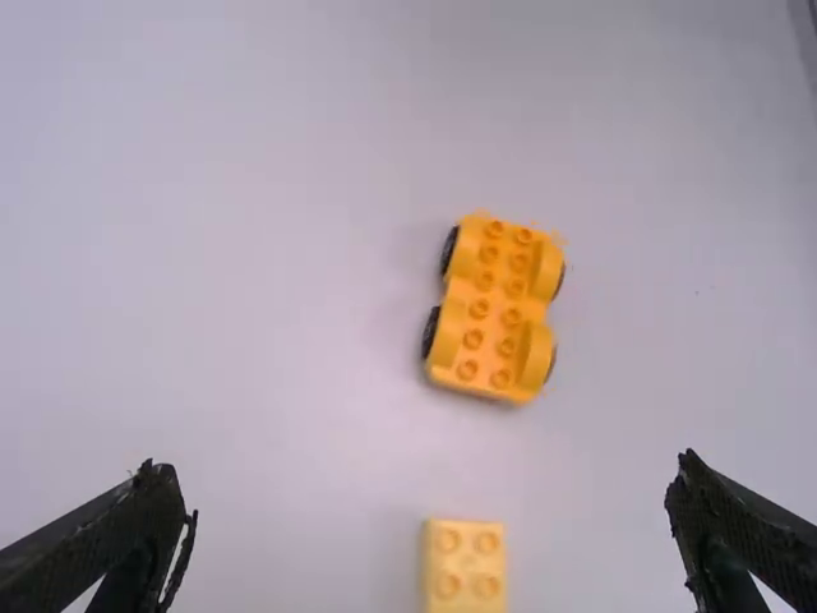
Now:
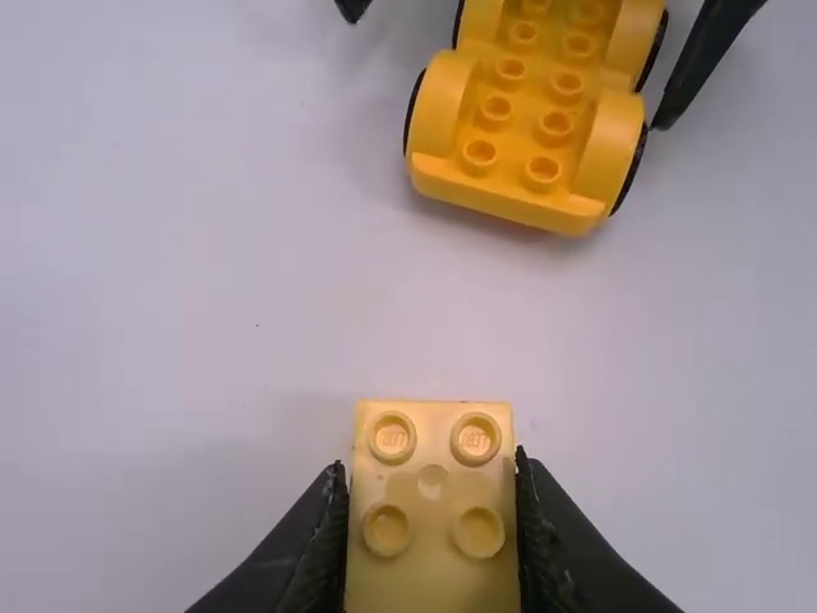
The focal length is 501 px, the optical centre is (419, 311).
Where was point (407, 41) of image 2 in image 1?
[406, 253]
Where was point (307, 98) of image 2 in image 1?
[347, 302]
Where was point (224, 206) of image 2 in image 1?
[308, 387]
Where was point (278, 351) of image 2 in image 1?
[359, 483]
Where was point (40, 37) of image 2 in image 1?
[152, 255]
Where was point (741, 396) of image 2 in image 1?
[604, 485]
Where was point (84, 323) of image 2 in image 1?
[238, 475]
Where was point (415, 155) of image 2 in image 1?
[434, 366]
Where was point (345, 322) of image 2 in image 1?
[394, 461]
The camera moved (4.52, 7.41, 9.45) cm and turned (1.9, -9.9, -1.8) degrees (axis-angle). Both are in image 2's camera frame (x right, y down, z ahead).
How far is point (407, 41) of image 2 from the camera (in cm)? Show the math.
Match in image 1: (406, 253)
Lens distortion: small
Without the rotation = (406, 253) rotated by (-1.9, 9.9, 1.8) degrees = (495, 270)
Shift in y = 270 - 41 = 229 px
Pixels from centre = 270 - 311 = -41 px
Depth = (focal length × move down - pixels from centre × move ahead) / shift = (501 × 7.41 - (-41) × 9.45) / 229 = (3712.41 - (-387.45)) / 229 = 4099.86 / 229 = 17.9 cm
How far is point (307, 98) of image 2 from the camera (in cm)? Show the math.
Match in image 1: (347, 302)
Lens distortion: small
Without the rotation = (347, 302) rotated by (-1.9, 9.9, 1.8) degrees = (434, 318)
Shift in y = 318 - 98 = 220 px
Pixels from centre = 318 - 311 = 7 px
Depth = (focal length × move down - pixels from centre × move ahead) / shift = (501 × 7.41 - 7 × 9.45) / 220 = (3712.41 - 66.15) / 220 = 3646.26 / 220 = 16.6 cm
